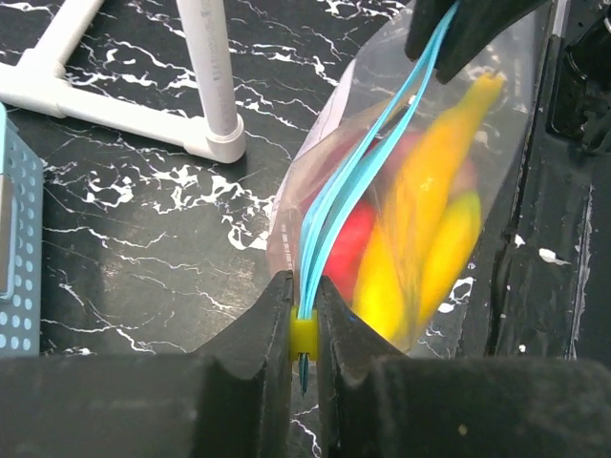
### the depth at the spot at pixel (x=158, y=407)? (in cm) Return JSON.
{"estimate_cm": 3.1}

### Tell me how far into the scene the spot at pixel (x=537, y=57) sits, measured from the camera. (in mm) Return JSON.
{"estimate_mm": 444}

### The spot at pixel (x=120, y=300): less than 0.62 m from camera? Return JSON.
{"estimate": true}

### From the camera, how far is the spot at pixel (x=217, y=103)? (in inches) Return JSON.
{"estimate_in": 11.6}

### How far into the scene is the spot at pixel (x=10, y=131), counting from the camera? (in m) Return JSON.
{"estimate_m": 0.307}

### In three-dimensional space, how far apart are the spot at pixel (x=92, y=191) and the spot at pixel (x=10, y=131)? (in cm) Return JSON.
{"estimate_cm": 7.6}

